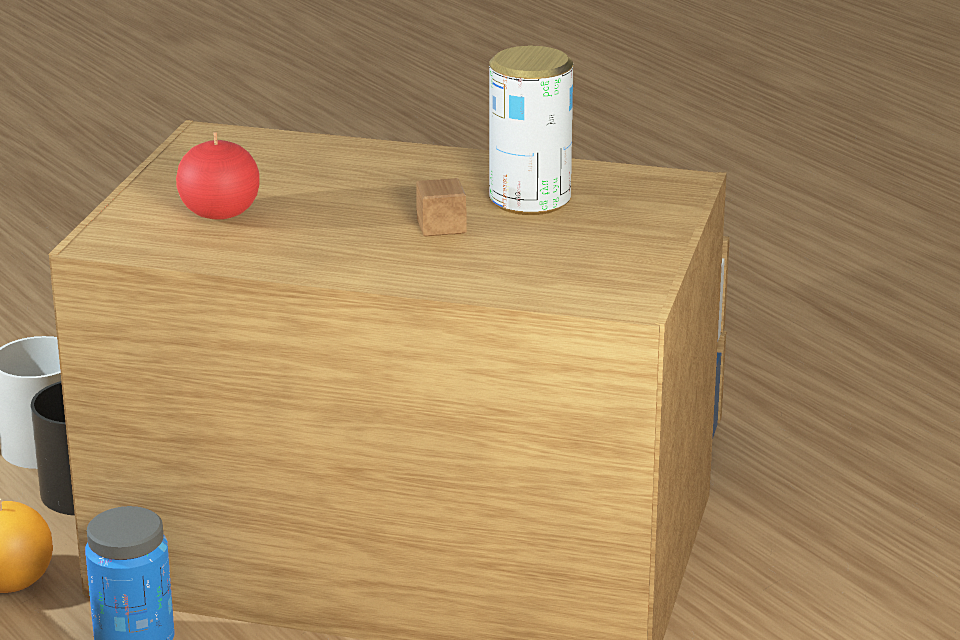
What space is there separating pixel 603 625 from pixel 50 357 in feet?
2.094

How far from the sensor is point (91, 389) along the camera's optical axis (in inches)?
68.06

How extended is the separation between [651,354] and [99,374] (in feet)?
1.455

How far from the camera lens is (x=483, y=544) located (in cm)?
169.9

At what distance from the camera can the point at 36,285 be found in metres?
2.355

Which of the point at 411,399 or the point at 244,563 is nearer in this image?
the point at 411,399

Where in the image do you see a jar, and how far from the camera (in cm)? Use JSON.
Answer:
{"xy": [129, 576], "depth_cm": 170.2}

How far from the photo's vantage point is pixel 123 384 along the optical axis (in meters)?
1.719

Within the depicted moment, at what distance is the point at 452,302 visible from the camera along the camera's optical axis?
161.2 cm

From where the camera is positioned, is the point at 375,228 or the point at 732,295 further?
the point at 732,295

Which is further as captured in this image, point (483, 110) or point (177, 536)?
point (483, 110)

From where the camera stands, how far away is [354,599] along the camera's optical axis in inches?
69.06

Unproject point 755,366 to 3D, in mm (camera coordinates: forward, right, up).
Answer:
(2187, 275, -46)

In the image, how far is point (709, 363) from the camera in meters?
1.860

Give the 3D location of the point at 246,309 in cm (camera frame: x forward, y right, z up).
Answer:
(165.9, -17.7, 0.8)

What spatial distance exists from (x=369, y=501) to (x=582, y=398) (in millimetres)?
203

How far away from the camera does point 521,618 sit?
172.1cm

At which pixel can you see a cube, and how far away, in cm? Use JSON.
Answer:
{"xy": [441, 207], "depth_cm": 170.5}

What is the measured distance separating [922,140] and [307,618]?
4.119ft
